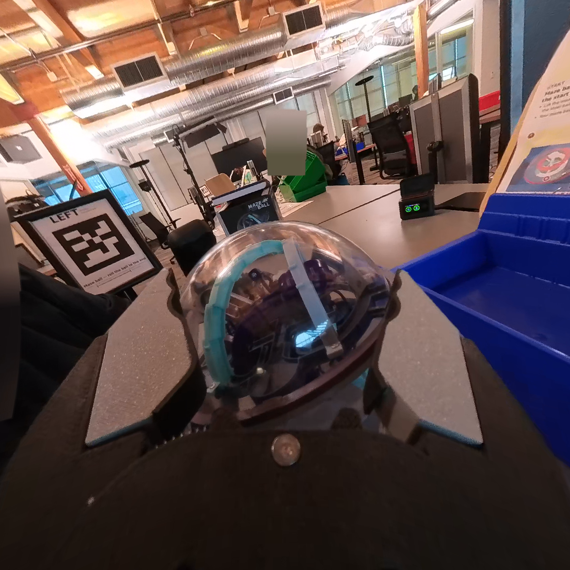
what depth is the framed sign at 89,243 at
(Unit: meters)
0.74 meters.
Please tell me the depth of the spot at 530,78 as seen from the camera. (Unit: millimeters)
514 millimeters.
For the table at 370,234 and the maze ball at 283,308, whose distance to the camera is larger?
The table.
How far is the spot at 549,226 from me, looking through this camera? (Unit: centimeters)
28 centimeters.
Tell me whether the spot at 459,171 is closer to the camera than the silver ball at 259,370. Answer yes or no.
No.
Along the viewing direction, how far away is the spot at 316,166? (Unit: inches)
50 inches.
